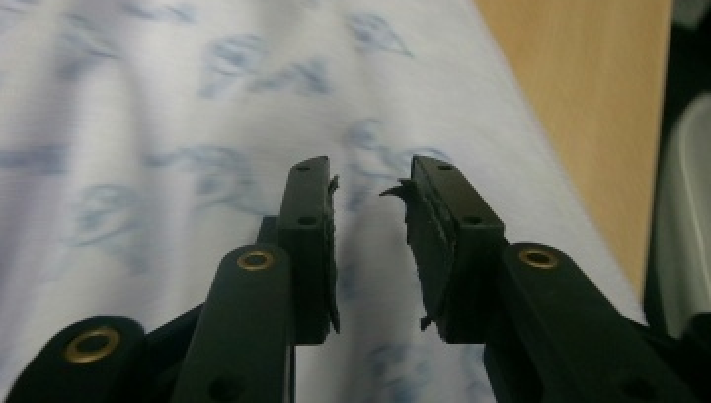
less depth (the surface at 24,214 vs the surface at 552,313)	surface at 552,313
dist the surface at 174,10 to the surface at 273,30 (cm)	4
sensor-to-surface at 174,10 distance (cm)	16
the surface at 437,265 distance to camera (cm)	9
